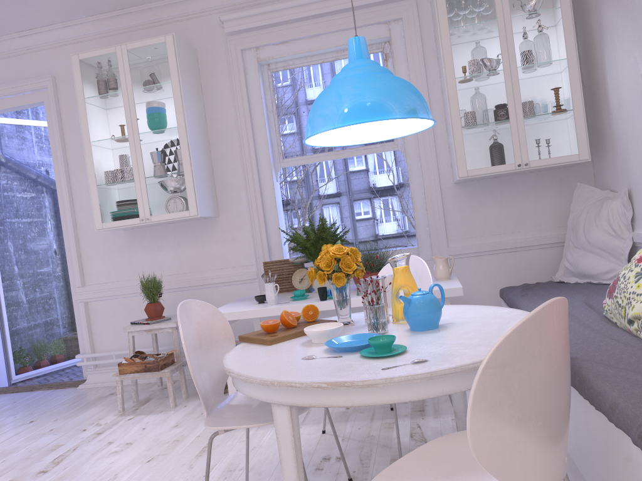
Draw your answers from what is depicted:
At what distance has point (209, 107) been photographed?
4310 mm

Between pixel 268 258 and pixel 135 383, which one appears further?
pixel 268 258

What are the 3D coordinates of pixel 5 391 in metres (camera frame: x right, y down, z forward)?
(-2.68, 1.28, 4.72)

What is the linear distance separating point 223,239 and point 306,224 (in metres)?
3.35

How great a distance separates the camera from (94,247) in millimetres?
4535

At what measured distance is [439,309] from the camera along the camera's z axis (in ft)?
6.48

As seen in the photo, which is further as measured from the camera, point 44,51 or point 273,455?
point 44,51

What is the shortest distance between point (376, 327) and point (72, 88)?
12.1 ft

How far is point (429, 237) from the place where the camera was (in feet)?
13.4

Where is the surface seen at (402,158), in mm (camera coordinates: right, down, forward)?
(1083, -1091, 7357)

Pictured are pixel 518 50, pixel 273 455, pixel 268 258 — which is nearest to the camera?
pixel 273 455

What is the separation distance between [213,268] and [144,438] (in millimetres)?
1540

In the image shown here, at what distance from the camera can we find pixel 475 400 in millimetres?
987

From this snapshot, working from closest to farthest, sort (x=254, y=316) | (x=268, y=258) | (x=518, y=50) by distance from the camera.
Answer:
1. (x=254, y=316)
2. (x=518, y=50)
3. (x=268, y=258)

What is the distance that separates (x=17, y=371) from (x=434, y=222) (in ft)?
12.9

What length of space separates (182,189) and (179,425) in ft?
5.31

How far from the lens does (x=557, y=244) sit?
3897mm

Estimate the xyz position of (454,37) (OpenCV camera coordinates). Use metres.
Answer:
(0.86, -1.31, 3.59)

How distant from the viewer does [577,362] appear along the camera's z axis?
6.11 feet

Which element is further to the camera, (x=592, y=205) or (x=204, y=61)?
(x=204, y=61)

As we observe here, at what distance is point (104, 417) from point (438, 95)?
3.18 meters

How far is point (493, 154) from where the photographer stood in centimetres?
358

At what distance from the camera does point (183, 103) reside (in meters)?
3.94
